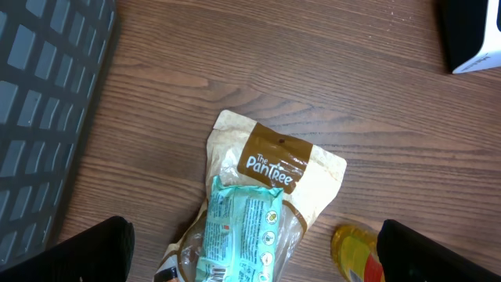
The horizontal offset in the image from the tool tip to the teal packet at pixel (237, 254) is 1.3 cm to the left.
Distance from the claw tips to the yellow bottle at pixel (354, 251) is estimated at 20.6 cm.
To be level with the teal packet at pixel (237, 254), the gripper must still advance 10.0 cm.
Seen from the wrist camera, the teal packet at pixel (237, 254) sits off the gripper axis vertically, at 13.3 cm down.
